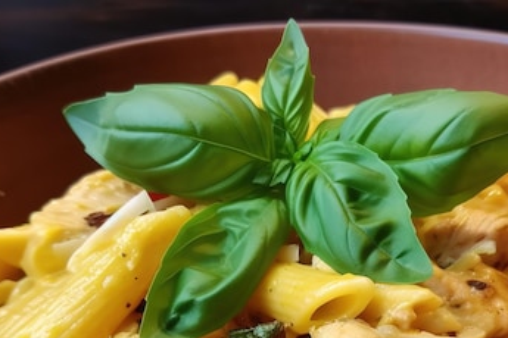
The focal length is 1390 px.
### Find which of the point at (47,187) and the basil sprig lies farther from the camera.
Of the point at (47,187) and the basil sprig, the more remote from the camera is the point at (47,187).

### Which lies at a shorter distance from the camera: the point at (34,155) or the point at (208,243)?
Out of the point at (34,155) and the point at (208,243), closest to the camera is the point at (208,243).

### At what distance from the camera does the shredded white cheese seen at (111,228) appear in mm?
Measured from the camera, the shredded white cheese seen at (111,228) is 279 mm away.

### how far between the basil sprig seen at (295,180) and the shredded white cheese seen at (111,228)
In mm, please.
Measured in 3D, the distance from the basil sprig seen at (295,180) to the shredded white cheese seen at (111,228) is 41 mm.

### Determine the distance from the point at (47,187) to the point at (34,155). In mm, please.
The point at (34,155) lies at a distance from the point at (47,187) of about 9 mm.

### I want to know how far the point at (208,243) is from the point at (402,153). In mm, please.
Between the point at (208,243) and the point at (402,153), the distance is 41 mm.

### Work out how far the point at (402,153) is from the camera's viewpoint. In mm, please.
The depth at the point at (402,153) is 262 mm.

